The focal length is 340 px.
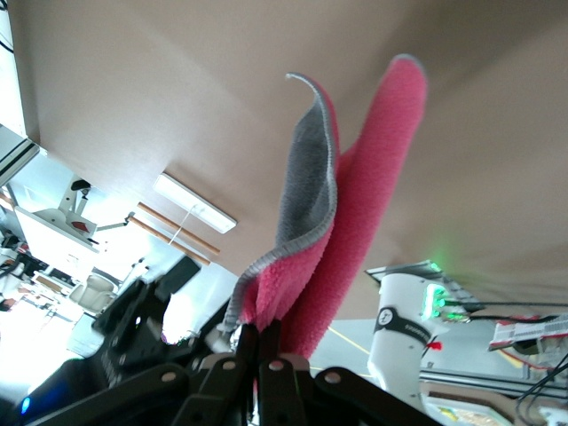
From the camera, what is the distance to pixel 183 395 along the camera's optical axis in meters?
0.107

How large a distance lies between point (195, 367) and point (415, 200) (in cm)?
45.2

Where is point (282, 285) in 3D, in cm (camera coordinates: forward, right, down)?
(15.2, -0.2, 3.1)

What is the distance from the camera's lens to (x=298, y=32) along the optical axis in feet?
1.453

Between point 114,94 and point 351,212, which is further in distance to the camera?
point 114,94

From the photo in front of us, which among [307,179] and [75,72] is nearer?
[307,179]

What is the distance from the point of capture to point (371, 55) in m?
0.429

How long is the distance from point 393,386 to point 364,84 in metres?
0.591

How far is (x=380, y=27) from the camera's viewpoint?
1.307 ft

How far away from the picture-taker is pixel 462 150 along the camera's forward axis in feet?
1.604

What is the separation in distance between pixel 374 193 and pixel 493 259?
1.953ft

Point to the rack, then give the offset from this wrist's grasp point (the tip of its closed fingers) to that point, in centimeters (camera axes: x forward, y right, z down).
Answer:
[190,216], offset (89.3, -28.4, -5.5)

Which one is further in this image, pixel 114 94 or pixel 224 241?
pixel 224 241

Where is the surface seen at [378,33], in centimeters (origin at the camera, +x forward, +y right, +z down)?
(40.3, 10.9, -21.4)

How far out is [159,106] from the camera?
684 mm

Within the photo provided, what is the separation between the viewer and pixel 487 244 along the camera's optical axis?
0.633 meters

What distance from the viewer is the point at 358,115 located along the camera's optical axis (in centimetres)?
51.2

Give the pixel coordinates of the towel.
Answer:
(334, 223)

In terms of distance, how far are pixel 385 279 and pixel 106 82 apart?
77.0 cm
